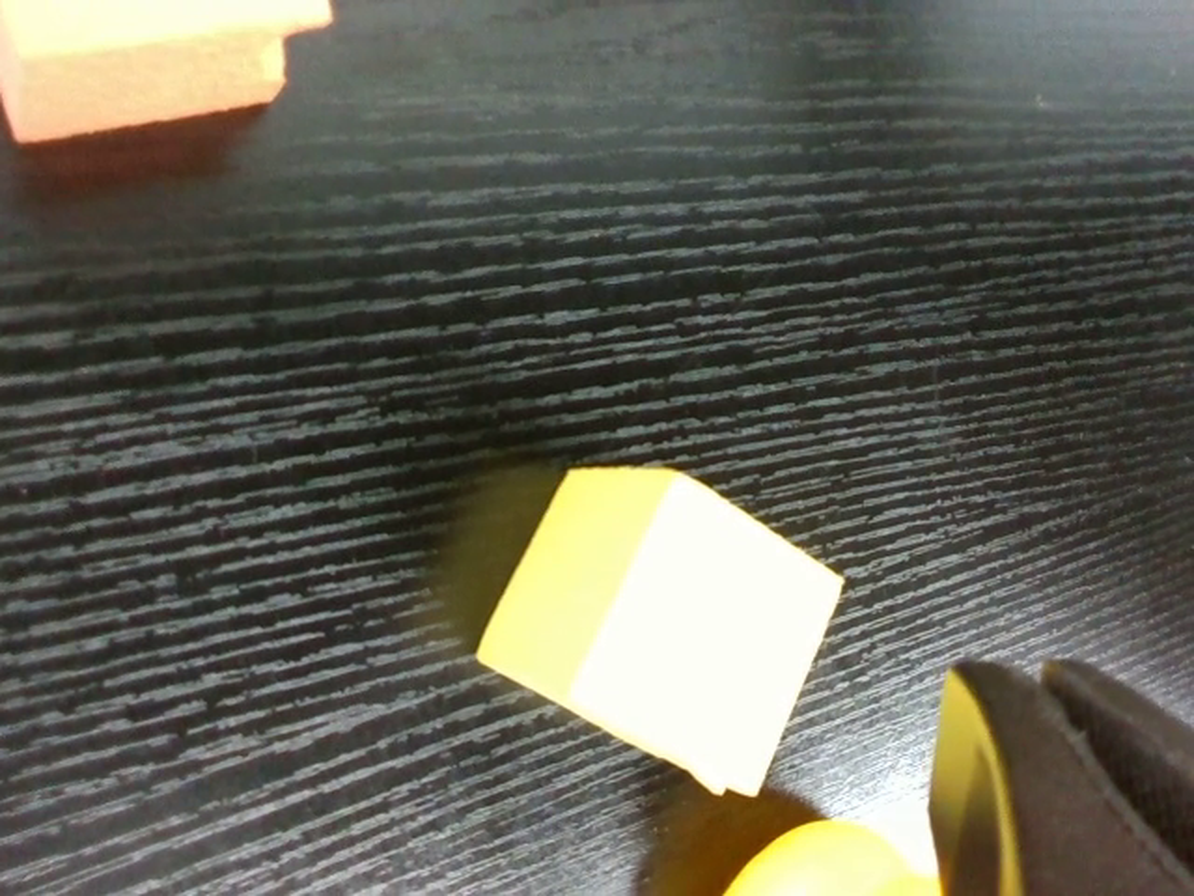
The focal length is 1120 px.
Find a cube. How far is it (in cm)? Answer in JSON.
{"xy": [657, 611], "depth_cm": 16.0}
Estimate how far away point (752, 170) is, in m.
0.220
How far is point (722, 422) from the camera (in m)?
0.214
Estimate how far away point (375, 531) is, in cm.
18.2
